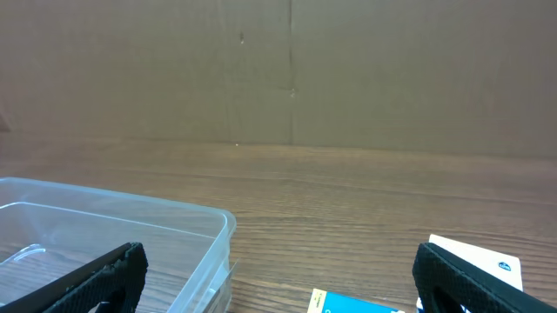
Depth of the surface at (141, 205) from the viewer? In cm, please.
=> Estimated at 30 cm.
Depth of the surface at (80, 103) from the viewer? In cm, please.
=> Estimated at 71 cm.
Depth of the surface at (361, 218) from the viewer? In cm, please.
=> Estimated at 40 cm.
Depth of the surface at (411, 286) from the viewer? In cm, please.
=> Estimated at 30 cm.
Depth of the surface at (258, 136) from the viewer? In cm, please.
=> Estimated at 66 cm.
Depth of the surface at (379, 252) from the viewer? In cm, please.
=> Estimated at 34 cm.
